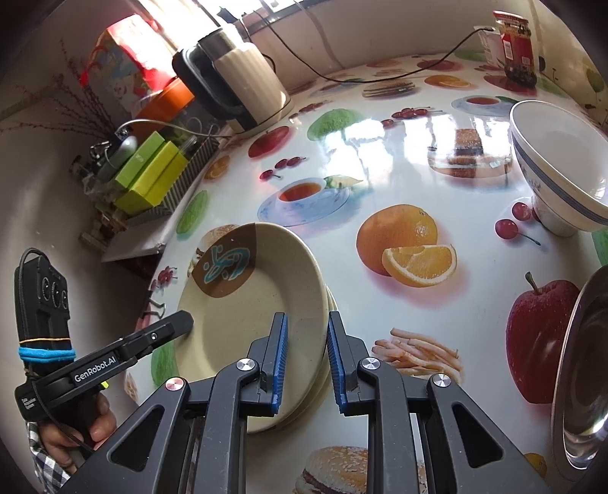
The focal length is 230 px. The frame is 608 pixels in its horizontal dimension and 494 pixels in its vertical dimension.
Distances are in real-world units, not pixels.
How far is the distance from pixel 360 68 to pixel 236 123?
1.047 feet

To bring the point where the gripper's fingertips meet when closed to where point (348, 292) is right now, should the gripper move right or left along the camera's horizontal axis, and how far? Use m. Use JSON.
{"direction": "right", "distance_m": 0.032}

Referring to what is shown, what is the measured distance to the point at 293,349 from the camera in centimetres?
11.7

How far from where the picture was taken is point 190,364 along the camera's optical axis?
0.156m

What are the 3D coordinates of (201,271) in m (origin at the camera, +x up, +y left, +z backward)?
(-0.011, 0.085, -0.183)

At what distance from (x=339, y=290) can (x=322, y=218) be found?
0.246ft

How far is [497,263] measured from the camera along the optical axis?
119 millimetres

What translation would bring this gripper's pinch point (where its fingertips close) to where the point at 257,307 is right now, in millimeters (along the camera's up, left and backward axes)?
(4, 32, -19)

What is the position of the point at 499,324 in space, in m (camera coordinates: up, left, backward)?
(-0.041, -0.121, -0.103)

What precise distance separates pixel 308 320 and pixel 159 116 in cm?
61.4

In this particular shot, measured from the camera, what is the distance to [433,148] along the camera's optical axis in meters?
0.191

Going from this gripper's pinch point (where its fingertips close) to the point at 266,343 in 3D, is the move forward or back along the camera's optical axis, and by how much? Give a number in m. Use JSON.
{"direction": "back", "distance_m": 0.035}

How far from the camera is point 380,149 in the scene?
22.5 cm

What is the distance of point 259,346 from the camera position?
9.2cm

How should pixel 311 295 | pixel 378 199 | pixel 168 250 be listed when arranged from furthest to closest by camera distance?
pixel 168 250 → pixel 378 199 → pixel 311 295

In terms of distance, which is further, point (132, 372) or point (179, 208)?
point (179, 208)

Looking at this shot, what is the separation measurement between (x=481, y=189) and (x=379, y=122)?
164mm

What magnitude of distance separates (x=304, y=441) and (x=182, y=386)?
11.0cm

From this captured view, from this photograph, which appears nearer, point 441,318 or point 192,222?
point 441,318

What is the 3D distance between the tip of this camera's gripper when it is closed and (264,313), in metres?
0.030

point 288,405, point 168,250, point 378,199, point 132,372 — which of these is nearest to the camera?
point 288,405

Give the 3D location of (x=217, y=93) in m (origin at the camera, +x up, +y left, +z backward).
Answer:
(0.297, 0.156, -0.323)

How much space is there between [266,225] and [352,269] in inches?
2.82

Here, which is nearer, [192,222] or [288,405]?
[288,405]

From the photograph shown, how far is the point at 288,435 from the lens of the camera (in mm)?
130

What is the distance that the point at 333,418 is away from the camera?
0.410 ft

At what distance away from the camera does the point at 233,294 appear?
0.164 metres
